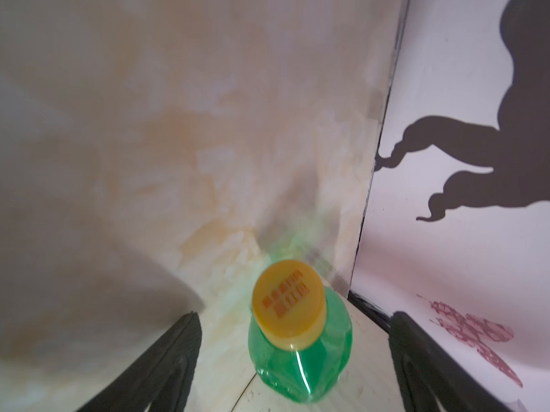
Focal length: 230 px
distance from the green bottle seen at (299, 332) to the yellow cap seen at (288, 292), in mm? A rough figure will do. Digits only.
14
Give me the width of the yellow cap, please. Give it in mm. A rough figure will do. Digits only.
28
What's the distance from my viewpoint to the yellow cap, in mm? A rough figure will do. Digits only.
91
